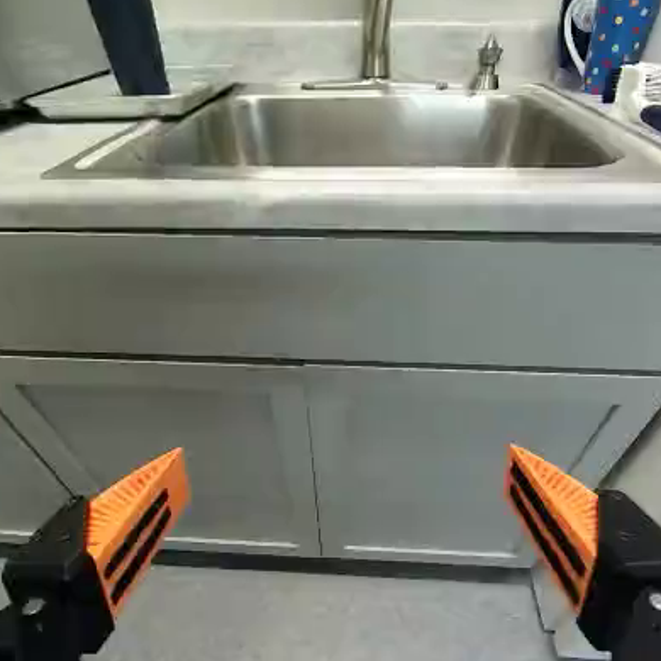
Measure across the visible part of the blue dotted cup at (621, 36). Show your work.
Actual span ~ 8.0 cm
Edges: (593, 31), (646, 42)
Span in the image = sqrt((646 - 593)**2 + (42 - 31)**2) = 54 px
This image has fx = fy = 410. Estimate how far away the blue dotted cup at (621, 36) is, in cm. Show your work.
Depth = focal length * actual span / span in the image = 410 * 8.0 / 54 = 60.7 cm
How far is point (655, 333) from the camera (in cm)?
43.8
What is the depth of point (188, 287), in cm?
42.5
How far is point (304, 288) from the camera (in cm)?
42.0
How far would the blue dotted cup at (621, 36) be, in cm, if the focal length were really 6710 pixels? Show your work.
Depth = focal length * actual span / span in the image = 6710 * 8.0 / 54 = 994.1 cm
